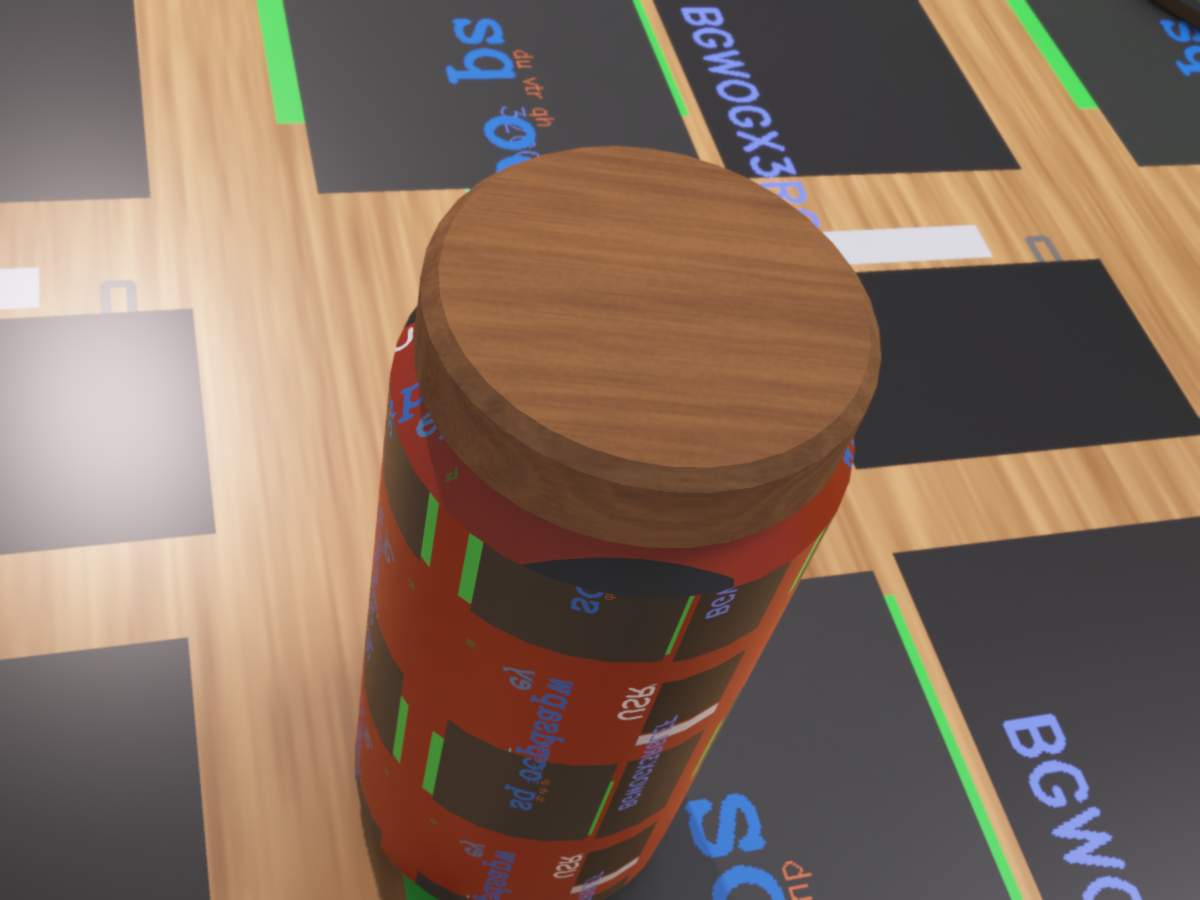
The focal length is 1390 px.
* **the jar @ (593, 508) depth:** 6.2 in
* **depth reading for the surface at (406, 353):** 7.1 in
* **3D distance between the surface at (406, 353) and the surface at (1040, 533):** 8.2 in
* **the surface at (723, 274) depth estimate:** 6.8 in
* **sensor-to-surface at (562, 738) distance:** 7.7 in
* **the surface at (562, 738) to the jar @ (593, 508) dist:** 2.0 in
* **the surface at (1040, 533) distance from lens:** 13.3 in
